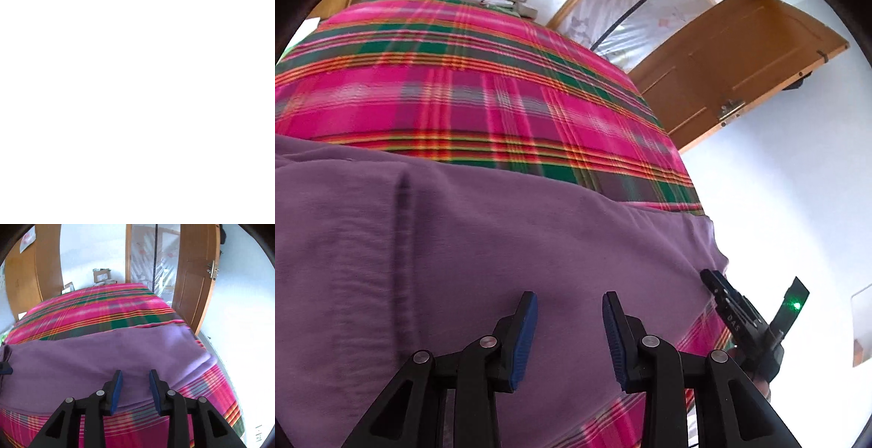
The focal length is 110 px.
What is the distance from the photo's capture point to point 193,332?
0.208 m

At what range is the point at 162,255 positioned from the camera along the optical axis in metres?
1.188

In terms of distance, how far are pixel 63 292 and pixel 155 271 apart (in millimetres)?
1449

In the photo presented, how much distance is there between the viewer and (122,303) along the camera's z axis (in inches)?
12.14

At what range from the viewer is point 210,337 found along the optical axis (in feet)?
3.553

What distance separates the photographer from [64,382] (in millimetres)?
110

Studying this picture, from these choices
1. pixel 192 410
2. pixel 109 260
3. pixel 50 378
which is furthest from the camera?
pixel 109 260

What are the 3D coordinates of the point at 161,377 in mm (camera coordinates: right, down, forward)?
(31, 40, 124)

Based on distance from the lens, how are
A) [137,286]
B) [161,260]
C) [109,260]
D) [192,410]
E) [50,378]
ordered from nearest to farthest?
[192,410]
[50,378]
[137,286]
[109,260]
[161,260]

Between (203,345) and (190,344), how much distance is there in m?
0.037

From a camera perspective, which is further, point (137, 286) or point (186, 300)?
point (186, 300)

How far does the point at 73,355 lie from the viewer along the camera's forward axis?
139 millimetres

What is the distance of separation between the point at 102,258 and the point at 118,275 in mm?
340

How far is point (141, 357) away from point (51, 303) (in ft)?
1.822

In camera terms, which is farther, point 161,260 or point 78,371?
point 161,260

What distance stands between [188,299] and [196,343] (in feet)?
3.961

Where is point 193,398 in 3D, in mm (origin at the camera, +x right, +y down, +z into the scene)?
(73, 68, 108)

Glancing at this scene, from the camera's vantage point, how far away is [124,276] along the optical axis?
3.910ft

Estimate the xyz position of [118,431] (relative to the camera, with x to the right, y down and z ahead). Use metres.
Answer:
(-0.019, 0.091, 0.082)

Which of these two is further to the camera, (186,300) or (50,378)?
(186,300)

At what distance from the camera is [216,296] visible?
83.2 centimetres

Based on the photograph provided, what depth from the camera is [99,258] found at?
95.2 cm

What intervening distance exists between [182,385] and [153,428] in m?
0.066
